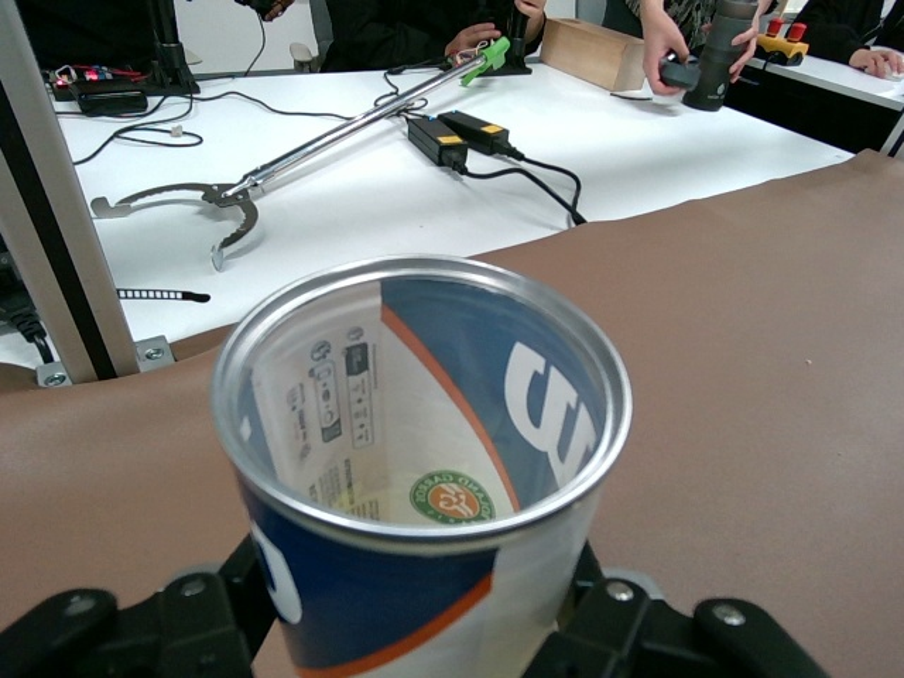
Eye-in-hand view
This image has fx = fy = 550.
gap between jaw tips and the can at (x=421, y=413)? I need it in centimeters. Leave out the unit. 4.4
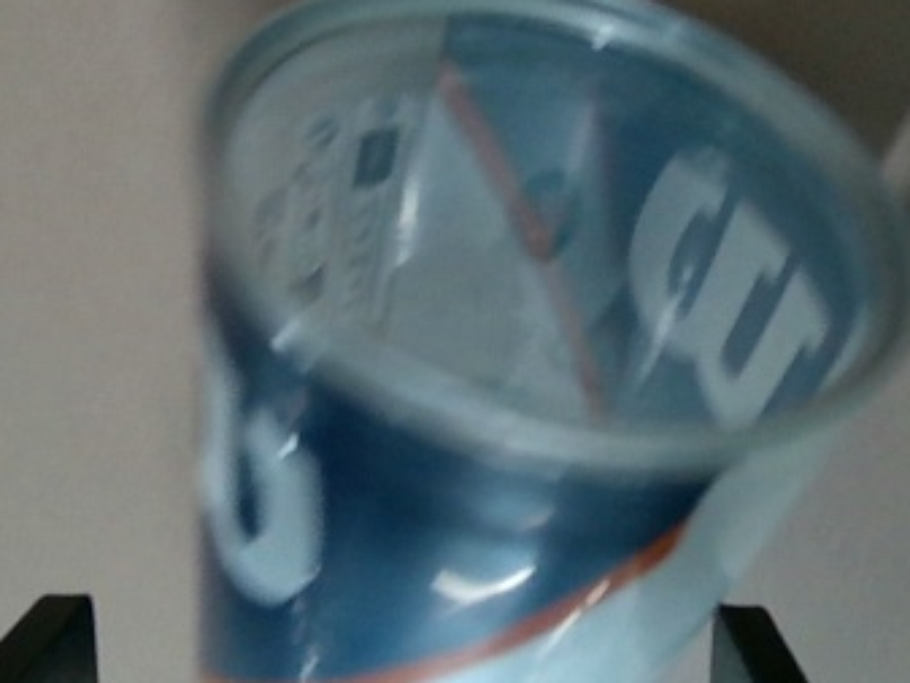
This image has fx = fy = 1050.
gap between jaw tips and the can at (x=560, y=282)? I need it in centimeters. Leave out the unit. 6.5
